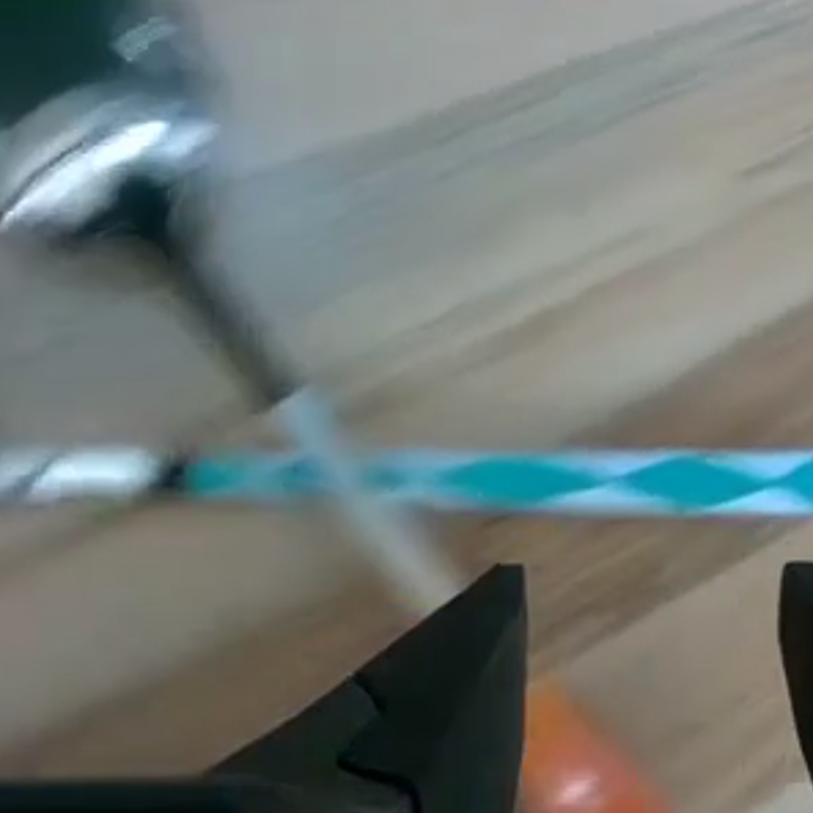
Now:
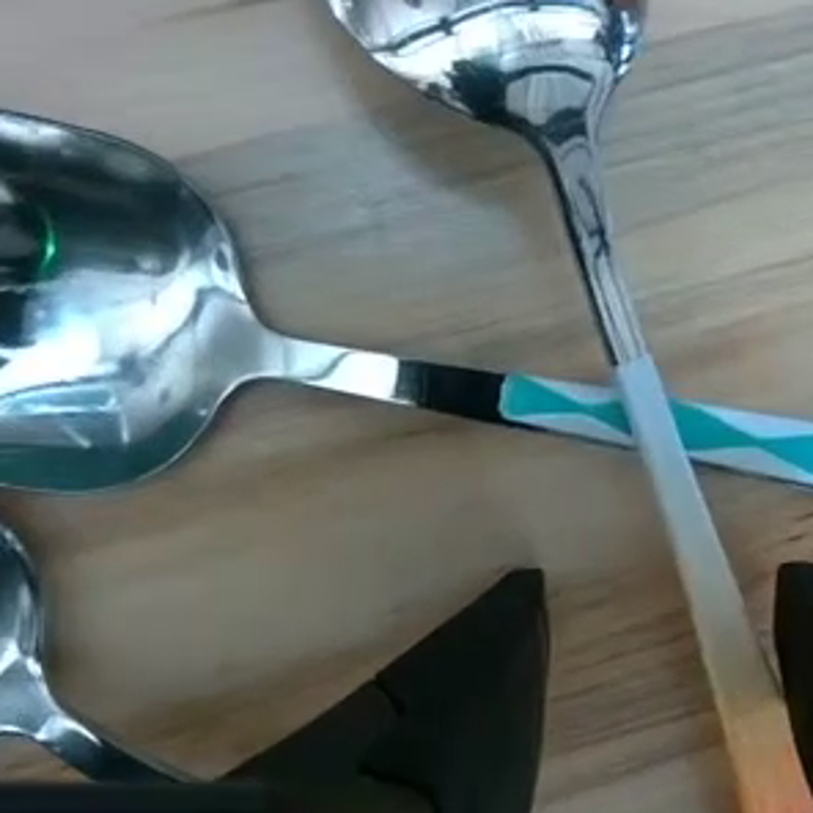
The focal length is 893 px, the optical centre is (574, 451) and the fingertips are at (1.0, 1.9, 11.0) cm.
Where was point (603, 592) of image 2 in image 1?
[317, 619]
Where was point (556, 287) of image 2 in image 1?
[222, 375]
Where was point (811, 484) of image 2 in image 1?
[476, 504]
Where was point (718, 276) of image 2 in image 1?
[366, 346]
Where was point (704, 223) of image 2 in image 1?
[348, 305]
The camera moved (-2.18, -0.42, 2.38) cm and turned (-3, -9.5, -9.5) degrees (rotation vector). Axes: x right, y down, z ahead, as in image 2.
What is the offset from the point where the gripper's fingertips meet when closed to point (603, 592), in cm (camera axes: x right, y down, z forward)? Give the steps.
In image 1: (317, 619)
Lens distortion: small
Without the rotation = (317, 619) rotated by (3, 9.5, 9.5) degrees = (453, 535)
Shift in x = 453 - 603 = -150 px
Pixels from centre = 453 - 574 = -121 px
Depth = (focal length * move right - pixels from centre * move ahead) / shift = (893 * (-2.18) - (-121) * 2.38) / (-150) = (-1946.74 - (-287.98)) / (-150) = -1658.76 / (-150) = 11.1 cm
Right of the camera = (x - centre x) * depth / focal length = (603 - 574) * 11.1 / 893 = 0.4 cm
Down from the camera = (y - centre y) * depth / focal length = (592 - 451) * 11.1 / 893 = 1.8 cm
From the fingertips = (right, down, depth) - fingertips = (0.4, 1.8, 11.1) - (1.0, 1.9, 11.0) = (-0.6, -0.1, 0.1) cm
Would closing now pinch that exact spot? yes
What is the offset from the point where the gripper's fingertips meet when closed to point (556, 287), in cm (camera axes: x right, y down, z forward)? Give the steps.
In image 1: (222, 375)
Lens distortion: small
Without the rotation = (222, 375) rotated by (3, 9.5, 9.5) degrees = (402, 290)
Shift in x = 402 - 556 = -154 px
Pixels from centre = 402 - 574 = -172 px
Depth = (focal length * move right - pixels from centre * move ahead) / shift = (893 * (-2.18) - (-172) * 2.38) / (-154) = (-1946.74 - (-409.36)) / (-154) = -1537.38 / (-154) = 10.0 cm
Right of the camera = (x - centre x) * depth / focal length = (556 - 574) * 10.0 / 893 = -0.2 cm
Down from the camera = (y - centre y) * depth / focal length = (287 - 451) * 10.0 / 893 = -1.8 cm
From the fingertips = (right, down, depth) - fingertips = (-0.2, -1.8, 10.0) - (1.0, 1.9, 11.0) = (-1.2, -3.7, -1.0) cm
Would closing now pinch that exact spot? no
